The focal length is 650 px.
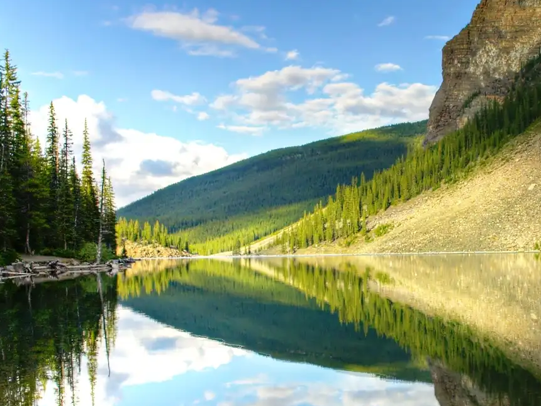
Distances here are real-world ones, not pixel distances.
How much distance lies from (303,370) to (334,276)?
162 ft

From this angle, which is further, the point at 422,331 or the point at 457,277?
the point at 457,277

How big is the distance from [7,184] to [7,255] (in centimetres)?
713

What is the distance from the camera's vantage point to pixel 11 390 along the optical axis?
18.1 m

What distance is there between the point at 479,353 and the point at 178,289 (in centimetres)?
4402

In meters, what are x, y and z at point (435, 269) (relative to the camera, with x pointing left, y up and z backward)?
(-17.99, -7.25, -68.47)

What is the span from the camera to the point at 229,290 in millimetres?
57666

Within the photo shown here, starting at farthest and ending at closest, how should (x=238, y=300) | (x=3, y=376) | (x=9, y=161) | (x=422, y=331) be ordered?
(x=9, y=161) → (x=238, y=300) → (x=422, y=331) → (x=3, y=376)

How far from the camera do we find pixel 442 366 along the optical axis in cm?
1929

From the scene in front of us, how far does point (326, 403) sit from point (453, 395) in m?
3.22

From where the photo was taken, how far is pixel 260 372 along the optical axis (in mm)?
20916

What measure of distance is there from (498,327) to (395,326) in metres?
4.91

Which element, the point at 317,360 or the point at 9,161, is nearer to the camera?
the point at 317,360

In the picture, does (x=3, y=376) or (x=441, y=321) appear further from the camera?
(x=441, y=321)

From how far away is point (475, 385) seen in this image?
16.2 metres

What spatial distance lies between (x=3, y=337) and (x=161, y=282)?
4704 centimetres

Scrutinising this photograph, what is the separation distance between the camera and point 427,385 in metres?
17.2

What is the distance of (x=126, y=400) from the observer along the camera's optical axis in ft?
57.0

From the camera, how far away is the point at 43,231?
282ft

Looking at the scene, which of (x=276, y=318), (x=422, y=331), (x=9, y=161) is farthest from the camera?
(x=9, y=161)

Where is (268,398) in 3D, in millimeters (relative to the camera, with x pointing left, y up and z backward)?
(33, -5154, -16919)

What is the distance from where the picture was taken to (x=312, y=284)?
59.2 meters

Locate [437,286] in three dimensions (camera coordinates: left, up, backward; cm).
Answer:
(-1244, -618, -4671)
